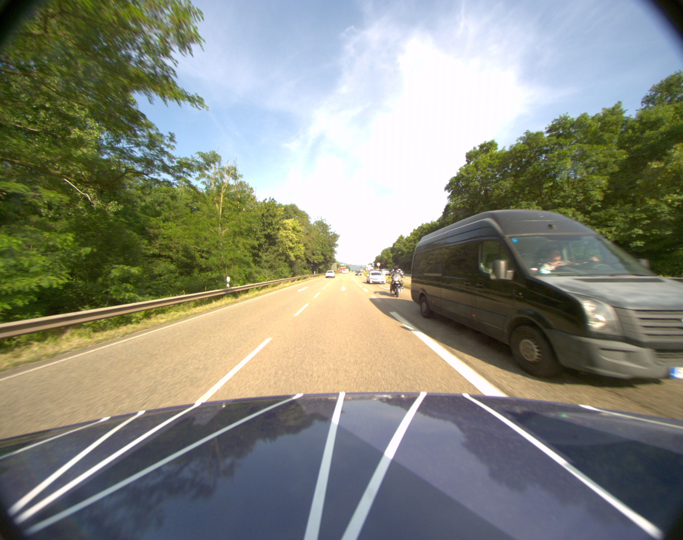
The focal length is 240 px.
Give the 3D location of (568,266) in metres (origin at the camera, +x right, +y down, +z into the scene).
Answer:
(4.35, -0.12, 4.63)

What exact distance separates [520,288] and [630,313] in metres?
1.12

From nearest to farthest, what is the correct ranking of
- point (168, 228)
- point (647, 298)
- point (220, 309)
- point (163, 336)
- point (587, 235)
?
point (647, 298) → point (587, 235) → point (163, 336) → point (220, 309) → point (168, 228)

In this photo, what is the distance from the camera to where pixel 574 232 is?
4.12 metres

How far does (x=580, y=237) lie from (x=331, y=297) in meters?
12.6

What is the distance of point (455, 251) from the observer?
18.9ft

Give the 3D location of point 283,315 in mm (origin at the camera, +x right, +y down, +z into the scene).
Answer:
(-2318, 1675, 9399)

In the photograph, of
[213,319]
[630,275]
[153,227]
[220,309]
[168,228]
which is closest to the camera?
[630,275]

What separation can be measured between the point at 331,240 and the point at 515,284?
70.4 m

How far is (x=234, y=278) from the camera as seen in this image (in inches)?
782

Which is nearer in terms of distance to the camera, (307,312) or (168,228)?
(307,312)

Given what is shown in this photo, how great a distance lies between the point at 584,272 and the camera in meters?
4.07

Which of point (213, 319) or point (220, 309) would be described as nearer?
point (213, 319)

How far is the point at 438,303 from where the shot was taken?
6.50 m

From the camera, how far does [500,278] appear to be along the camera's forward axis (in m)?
3.69

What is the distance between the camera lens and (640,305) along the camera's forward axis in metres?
2.68

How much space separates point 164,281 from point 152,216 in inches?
435

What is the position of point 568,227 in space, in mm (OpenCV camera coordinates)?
(3935, -793, 4187)

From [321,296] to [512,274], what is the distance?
1291 centimetres

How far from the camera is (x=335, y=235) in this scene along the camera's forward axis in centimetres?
7411

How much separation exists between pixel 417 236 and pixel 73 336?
76.3 m

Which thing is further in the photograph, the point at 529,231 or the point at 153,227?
the point at 153,227

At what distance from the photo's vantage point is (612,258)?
3728 mm
